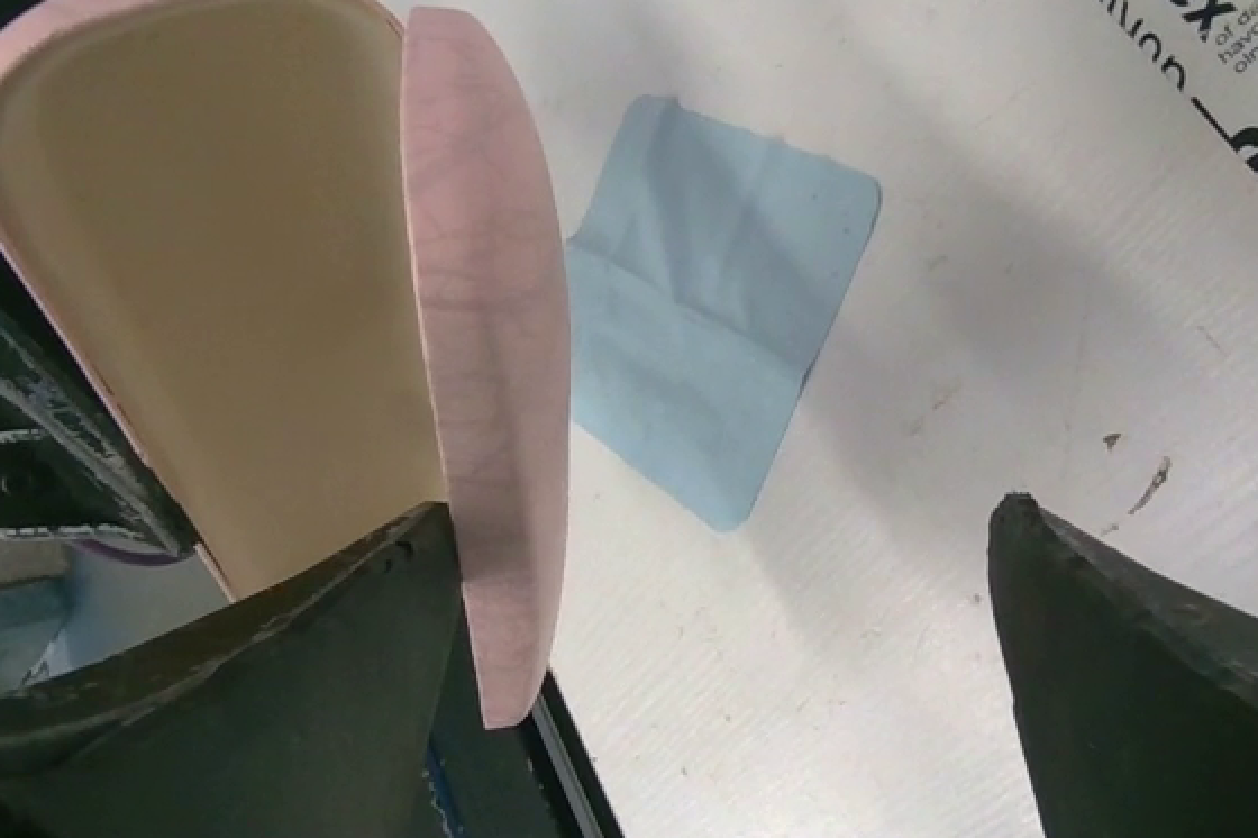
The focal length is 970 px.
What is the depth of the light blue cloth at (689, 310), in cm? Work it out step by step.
Actual size ≈ 13.4 cm
Endpoints: (624, 460), (764, 138)
Size in the image = √((764 - 624)² + (460 - 138)²) = 351 px
Depth = focal length · actual size / size in the image = 970 · 13.4 / 351 = 37.0 cm
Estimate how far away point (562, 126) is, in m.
0.43
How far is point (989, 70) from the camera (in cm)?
30.0
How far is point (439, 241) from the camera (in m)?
0.12
